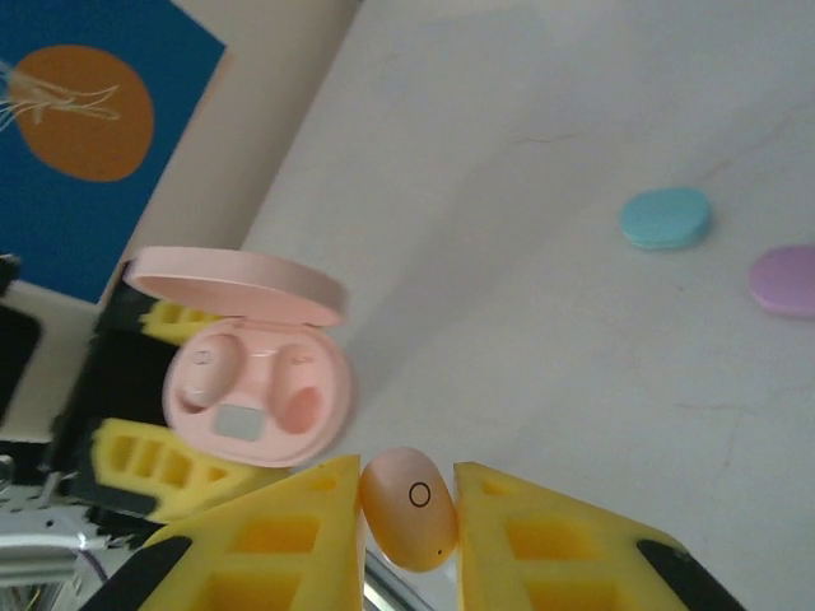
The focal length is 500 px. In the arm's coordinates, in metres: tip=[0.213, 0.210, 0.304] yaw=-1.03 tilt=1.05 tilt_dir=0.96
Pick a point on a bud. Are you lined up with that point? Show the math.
Bud: pixel (409, 507)
Where the gripper would land if lowered vertically: (412, 484)
Gap right in the image ≈ 0.005 m
Gap up in the image ≈ -0.004 m
Image right, in the arm's axes = (cos(yaw), sin(yaw)) = (cos(-1.03), sin(-1.03)) = (0.515, -0.857)
Image up, in the arm's axes = (-sin(yaw), cos(yaw)) = (0.857, 0.515)
Move = gap right × image right + gap up × image up = 0.005 × (0.515, -0.857) + (-0.004) × (0.857, 0.515) = (-0.001, -0.006) m
New position = tip + move = (0.213, 0.210) + (-0.001, -0.006) = (0.212, 0.204) m
Length of the move = √((-0.001)² + (-0.006)²) = 0.006 m
Lined up (within 0.02 m)? 0.006 < 0.02, so yes
